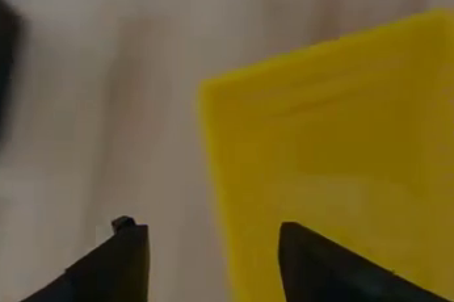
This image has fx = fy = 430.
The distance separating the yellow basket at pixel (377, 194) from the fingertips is 16.3 cm.
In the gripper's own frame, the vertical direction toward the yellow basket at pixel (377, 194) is down.
